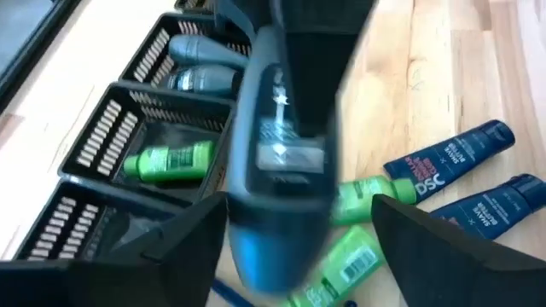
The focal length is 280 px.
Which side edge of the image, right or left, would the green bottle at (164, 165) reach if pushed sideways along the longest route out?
Right.
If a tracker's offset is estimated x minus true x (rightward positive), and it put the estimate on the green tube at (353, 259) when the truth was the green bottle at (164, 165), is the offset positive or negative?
Positive.
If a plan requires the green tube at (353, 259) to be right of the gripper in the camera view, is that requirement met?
Yes.
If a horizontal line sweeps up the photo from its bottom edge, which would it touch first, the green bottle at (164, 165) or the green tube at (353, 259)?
The green tube.
